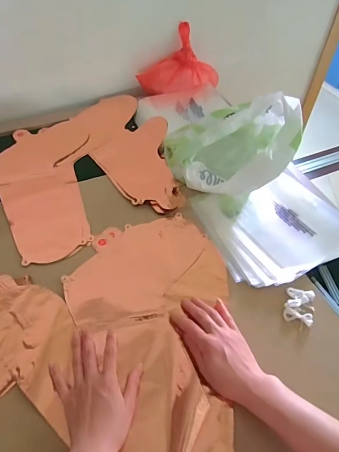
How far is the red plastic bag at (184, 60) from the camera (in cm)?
94.9
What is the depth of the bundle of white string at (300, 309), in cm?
53.7
